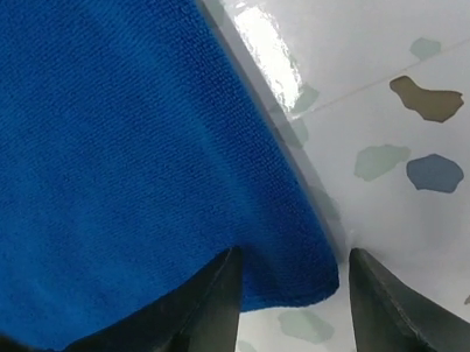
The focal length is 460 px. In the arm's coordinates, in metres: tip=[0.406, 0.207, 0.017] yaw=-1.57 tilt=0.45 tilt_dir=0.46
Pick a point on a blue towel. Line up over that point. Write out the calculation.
Blue towel: at (98, 152)
Where the gripper would land: (294, 257)
Error right in the image ~ -0.066 m
Error up in the image ~ 0.031 m
Image right, in the arm's axes = (cos(yaw), sin(yaw)) = (cos(-1.57), sin(-1.57)) = (0.001, -1.000)
Image up, in the arm's axes = (-sin(yaw), cos(yaw)) = (1.000, 0.001)
Move = error right * image right + error up * image up = -0.066 * (0.001, -1.000) + 0.031 * (1.000, 0.001) = (0.031, 0.066) m
Target = tip + move = (0.406, 0.207) + (0.031, 0.066) = (0.437, 0.273) m
Length of the move = sqrt(0.031**2 + 0.066**2) = 0.073 m
Lined up already (within 0.02 m)? 0.073 >= 0.02, so no
